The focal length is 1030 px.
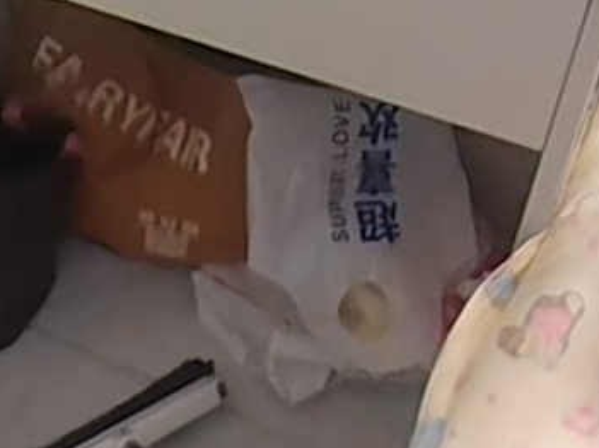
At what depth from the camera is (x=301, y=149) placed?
1.213m

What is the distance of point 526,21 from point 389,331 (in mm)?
635

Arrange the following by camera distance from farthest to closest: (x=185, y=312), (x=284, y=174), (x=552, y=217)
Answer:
(x=185, y=312), (x=284, y=174), (x=552, y=217)

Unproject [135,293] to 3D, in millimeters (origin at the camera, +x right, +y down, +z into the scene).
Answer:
(-223, 95, 1411)

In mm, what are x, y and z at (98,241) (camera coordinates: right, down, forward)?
(-276, 23, 1415)

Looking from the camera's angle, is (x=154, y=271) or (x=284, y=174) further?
(x=154, y=271)

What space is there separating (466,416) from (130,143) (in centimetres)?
73.9

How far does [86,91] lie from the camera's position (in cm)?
134.6

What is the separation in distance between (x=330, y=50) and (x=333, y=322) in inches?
22.61

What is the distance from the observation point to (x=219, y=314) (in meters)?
1.376

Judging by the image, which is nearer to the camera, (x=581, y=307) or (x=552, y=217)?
(x=581, y=307)

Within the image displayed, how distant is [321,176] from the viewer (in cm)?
122.4

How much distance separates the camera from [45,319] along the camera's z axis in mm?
1369

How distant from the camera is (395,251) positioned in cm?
124.5

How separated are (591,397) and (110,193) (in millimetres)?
817

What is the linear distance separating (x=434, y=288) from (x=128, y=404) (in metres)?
0.399

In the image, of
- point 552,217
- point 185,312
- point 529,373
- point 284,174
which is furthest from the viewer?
point 185,312

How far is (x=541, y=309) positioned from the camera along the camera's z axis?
0.716m

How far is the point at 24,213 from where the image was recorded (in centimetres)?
123.8

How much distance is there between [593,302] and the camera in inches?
27.98

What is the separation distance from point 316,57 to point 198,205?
23.31 inches

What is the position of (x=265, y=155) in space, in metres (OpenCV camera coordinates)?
(-0.040, -0.080, 1.210)
